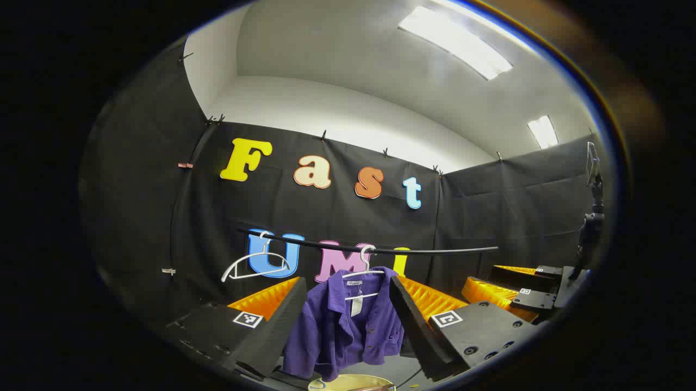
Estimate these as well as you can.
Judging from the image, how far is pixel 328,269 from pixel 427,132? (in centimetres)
228.6
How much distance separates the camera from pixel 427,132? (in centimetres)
209.7
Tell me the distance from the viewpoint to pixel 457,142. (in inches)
89.3
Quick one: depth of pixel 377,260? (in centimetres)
100.2
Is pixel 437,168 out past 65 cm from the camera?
Yes.
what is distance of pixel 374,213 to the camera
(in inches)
43.1
